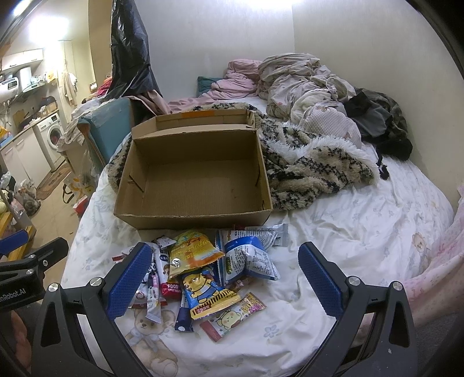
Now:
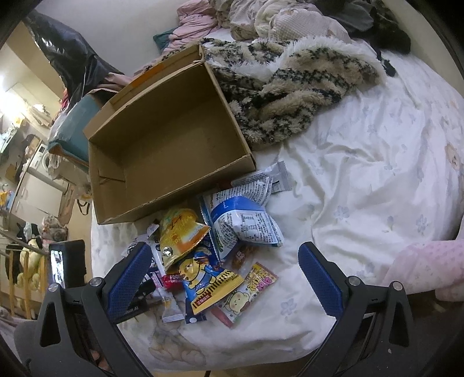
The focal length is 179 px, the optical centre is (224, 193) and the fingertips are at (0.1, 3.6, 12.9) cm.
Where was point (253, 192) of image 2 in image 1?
[264, 238]
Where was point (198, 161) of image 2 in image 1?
[220, 203]
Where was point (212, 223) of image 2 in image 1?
[225, 252]
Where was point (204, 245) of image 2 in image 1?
[210, 267]
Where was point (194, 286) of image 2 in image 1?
[196, 296]
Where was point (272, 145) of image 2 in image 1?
[280, 211]
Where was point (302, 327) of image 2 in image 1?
[283, 347]
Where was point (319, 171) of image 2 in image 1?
[311, 238]
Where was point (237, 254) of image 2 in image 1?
[237, 281]
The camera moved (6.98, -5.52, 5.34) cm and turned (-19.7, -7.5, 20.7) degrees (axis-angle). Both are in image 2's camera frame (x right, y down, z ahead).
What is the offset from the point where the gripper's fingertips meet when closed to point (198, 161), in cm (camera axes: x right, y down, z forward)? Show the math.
In image 1: (220, 203)
Lens distortion: small
Without the rotation = (220, 203) rotated by (19.7, 7.5, -20.7) degrees = (236, 138)
Disparity in x = 236 − 198 = 38 px
Pixels from centre = 236 − 224 = 12 px
Depth = (focal length × move right − pixels from centre × move ahead) / disparity = (179 × 6.98 − 12 × 5.34) / 38 = (1249.42 − 64.08) / 38 = 1185.34 / 38 = 31.2 cm
Right of the camera = (x − centre x) × depth / focal length = (198 − 224) × 31.2 / 179 = -4.5 cm
Down from the camera = (y − centre y) × depth / focal length = (161 − 193) × 31.2 / 179 = -5.6 cm
Offset = (right, down, depth) − fingertips = (-4.5, -5.6, 31.2) − (0.1, 3.6, 12.9) = (-4.6, -9.2, 18.3) cm
If I closed now, would that point be between the fingertips? no
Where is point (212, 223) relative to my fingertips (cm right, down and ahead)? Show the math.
In image 1: (225, 252)
Lens distortion: small
Without the rotation = (225, 252) rotated by (19.7, 7.5, -20.7) degrees = (257, 182)
Disparity in x = 257 − 212 = 45 px
Pixels from centre = 257 − 224 = 33 px
Depth = (focal length × move right − pixels from centre × move ahead) / disparity = (179 × 6.98 − 33 × 5.34) / 45 = (1249.42 − 176.22) / 45 = 1073.2 / 45 = 23.8 cm
Right of the camera ≈ -1.7 cm
Down from the camera ≈ 4.1 cm
Offset = (right, down, depth) − fingertips = (-1.7, 4.1, 23.8) − (0.1, 3.6, 12.9) = (-1.8, 0.5, 10.9) cm
If I closed now, would that point be between the fingertips? no
